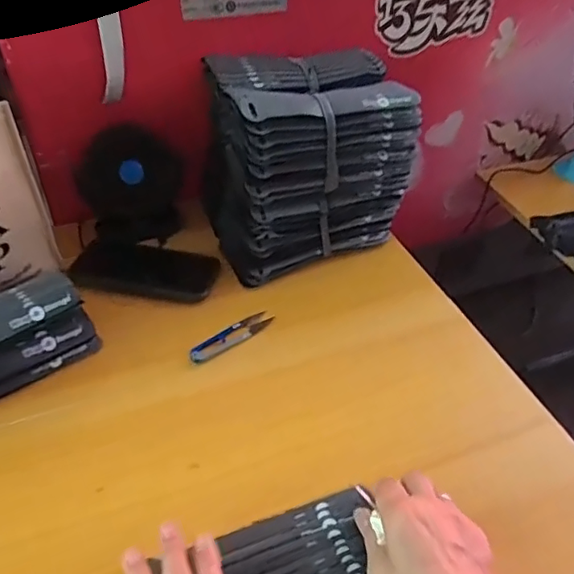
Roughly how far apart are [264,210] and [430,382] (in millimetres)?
269

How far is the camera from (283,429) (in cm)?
64.7

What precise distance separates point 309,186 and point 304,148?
4.4 cm

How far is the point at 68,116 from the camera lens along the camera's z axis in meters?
0.676

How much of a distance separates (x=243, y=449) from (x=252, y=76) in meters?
0.425

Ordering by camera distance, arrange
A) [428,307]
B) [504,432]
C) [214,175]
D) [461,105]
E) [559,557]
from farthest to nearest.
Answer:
[461,105] → [214,175] → [428,307] → [504,432] → [559,557]

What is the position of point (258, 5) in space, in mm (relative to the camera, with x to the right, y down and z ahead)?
(-33, -331, 651)

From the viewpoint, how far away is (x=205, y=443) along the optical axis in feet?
2.052

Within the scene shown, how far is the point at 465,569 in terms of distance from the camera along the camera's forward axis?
361 mm

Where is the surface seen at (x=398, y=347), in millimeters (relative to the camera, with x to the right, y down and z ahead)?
(131, 72, 655)

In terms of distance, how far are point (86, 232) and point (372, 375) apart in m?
0.402

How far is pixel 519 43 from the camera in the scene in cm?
82.4

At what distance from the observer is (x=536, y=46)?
0.839 meters

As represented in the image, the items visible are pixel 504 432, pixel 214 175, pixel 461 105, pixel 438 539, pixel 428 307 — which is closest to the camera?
pixel 438 539

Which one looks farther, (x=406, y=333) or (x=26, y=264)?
(x=406, y=333)

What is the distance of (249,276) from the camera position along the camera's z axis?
2.104 feet

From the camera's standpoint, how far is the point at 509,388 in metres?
0.576

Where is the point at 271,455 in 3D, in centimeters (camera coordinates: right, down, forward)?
(-1.8, 19.3, 63.6)

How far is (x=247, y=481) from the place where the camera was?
623 mm

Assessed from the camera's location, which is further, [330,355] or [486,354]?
[330,355]

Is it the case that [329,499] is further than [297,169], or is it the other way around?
[297,169]

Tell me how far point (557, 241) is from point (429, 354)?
0.953ft

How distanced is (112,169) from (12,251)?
0.151 meters
